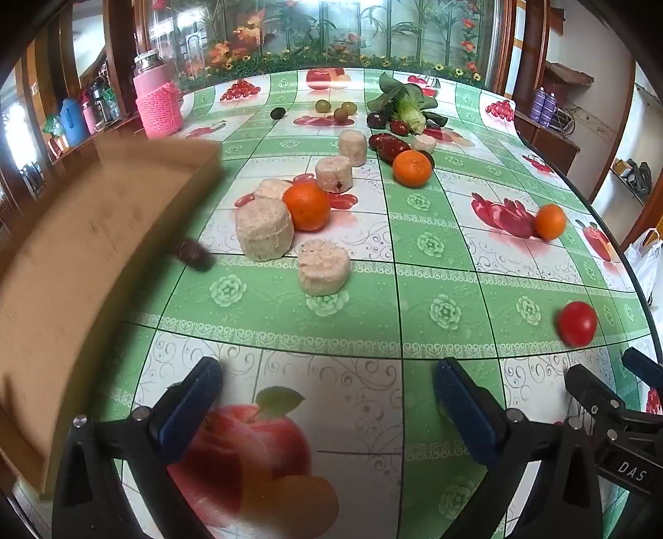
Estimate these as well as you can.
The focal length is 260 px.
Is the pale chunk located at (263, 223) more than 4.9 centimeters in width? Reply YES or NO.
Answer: NO.
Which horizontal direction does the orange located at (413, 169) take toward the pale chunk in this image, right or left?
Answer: Left.
